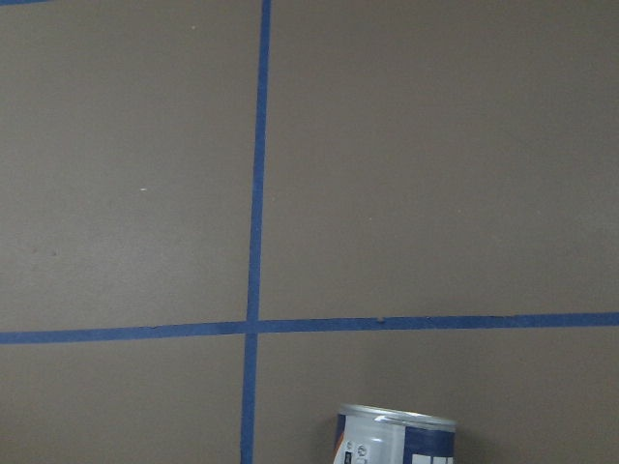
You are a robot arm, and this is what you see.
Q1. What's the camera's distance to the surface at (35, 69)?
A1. approx. 49.2cm

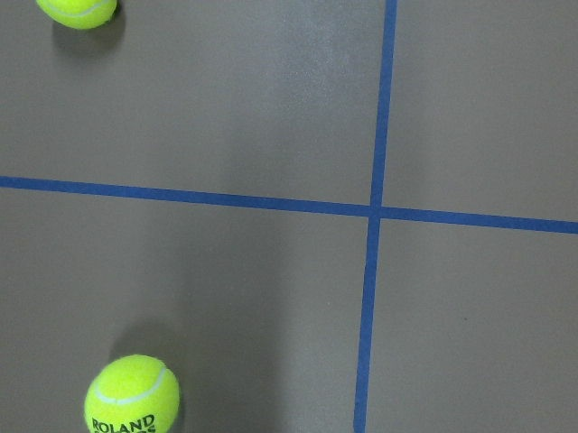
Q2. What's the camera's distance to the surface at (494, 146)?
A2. approx. 36.1cm

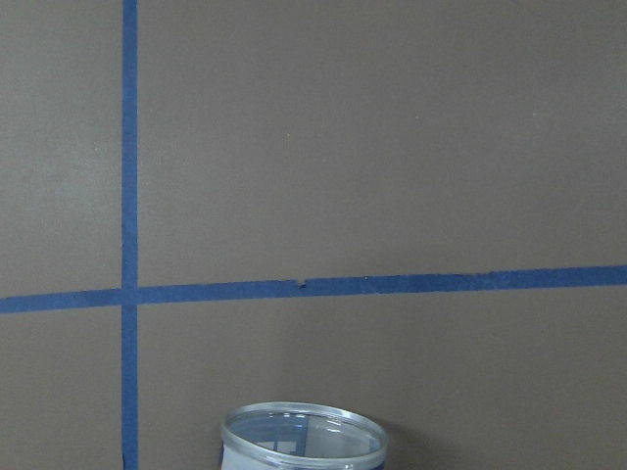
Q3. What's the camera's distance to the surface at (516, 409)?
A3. approx. 23.5cm

